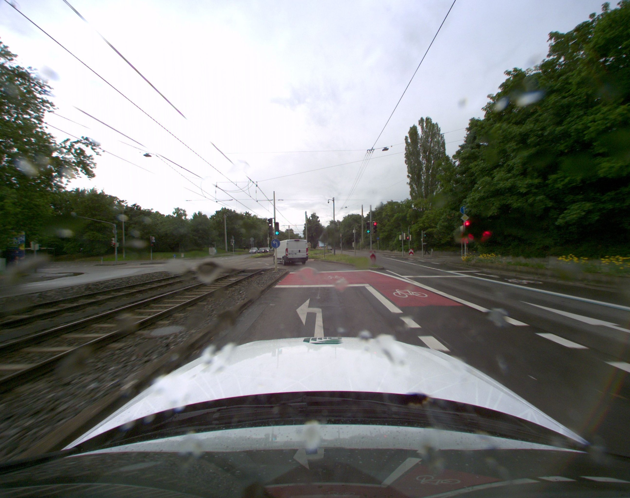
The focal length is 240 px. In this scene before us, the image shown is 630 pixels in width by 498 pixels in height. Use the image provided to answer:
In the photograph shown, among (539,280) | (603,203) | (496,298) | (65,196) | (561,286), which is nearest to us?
(496,298)

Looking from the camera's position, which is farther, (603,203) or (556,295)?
(603,203)

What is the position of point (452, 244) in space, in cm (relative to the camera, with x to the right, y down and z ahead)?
(2123, -54, 3762)

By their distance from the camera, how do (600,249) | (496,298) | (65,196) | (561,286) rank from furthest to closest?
(65,196), (600,249), (561,286), (496,298)

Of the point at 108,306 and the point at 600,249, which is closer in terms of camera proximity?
the point at 108,306

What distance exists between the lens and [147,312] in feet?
22.3

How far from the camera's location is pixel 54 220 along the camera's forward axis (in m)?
16.3

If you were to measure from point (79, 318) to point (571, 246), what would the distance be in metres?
21.5

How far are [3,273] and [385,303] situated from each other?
27.5m

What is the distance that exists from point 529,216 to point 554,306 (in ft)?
32.3

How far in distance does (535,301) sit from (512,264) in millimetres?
7396

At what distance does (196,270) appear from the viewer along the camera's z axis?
17.8 m

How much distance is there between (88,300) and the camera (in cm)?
851

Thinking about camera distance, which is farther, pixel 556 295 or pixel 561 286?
pixel 561 286

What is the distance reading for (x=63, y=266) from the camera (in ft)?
109

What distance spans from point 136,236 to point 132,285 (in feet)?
146

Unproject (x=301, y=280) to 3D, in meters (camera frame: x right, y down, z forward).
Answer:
(-0.83, 1.50, 11.04)

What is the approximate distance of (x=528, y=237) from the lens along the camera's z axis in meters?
15.2

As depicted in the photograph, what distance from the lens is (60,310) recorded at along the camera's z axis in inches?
260

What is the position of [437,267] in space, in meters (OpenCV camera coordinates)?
(8.01, 1.35, 15.97)

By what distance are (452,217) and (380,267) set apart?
8.56 metres

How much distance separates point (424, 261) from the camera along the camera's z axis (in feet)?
71.9

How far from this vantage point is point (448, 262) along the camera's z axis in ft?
60.9
